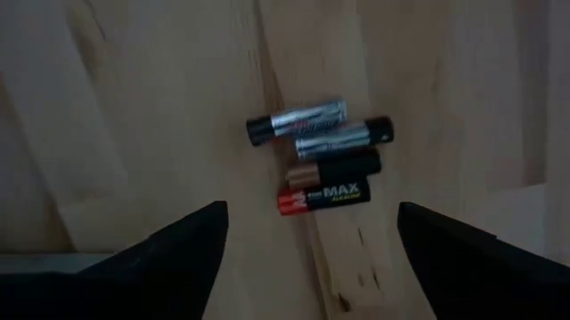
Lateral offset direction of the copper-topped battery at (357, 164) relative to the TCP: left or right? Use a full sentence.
The side of the gripper that the copper-topped battery at (357, 164) is on is the right.
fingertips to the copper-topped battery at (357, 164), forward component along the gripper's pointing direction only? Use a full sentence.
Along the tool axis, the copper-topped battery at (357, 164) sits beyond the tool tip by 1.6 in.
